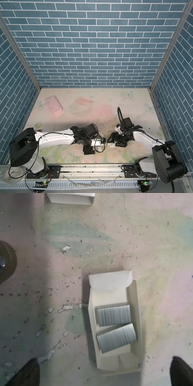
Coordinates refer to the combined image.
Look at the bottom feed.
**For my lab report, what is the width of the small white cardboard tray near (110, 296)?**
3.6cm

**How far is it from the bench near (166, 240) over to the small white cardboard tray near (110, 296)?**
5.7cm

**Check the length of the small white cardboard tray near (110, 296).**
6.5cm

